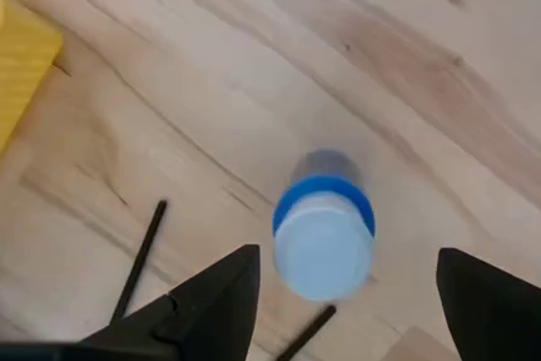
What distance along the pointing axis separates the jaws from the white cap?
=> 0.8 centimetres
To aim at the white cap, where should the TCP go, across and up or down?
=> 0.7 centimetres to the left, then 0.2 centimetres up
